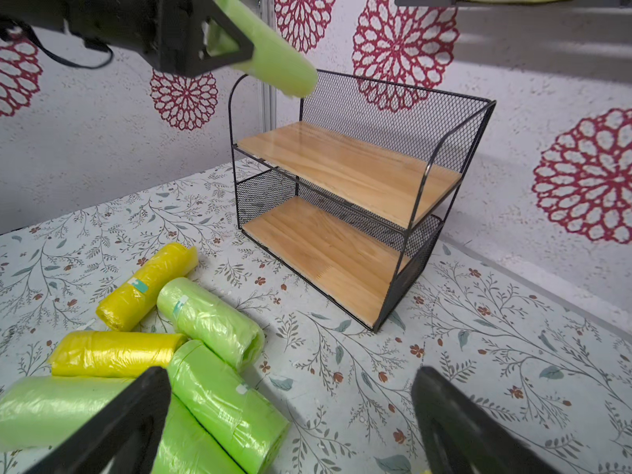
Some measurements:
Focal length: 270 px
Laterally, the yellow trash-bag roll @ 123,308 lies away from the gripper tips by 21 cm to the left.
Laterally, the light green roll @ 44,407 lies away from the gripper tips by 23 cm to the left.
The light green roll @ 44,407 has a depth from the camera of 25 cm.
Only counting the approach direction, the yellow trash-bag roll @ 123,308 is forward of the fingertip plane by 19 cm.
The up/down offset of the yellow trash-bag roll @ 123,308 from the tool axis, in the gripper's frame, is 14 cm down.
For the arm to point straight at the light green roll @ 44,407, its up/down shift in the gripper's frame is 16 cm down.
